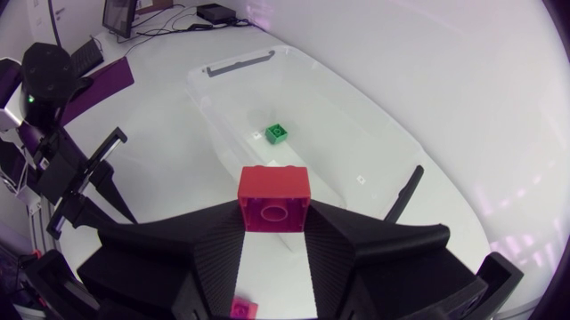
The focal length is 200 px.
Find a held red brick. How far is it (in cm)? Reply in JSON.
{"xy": [273, 197], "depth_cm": 9.2}
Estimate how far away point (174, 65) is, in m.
0.539
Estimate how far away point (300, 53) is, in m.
0.300
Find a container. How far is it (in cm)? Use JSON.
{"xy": [233, 66], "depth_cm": 27.3}
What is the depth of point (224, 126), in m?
0.185
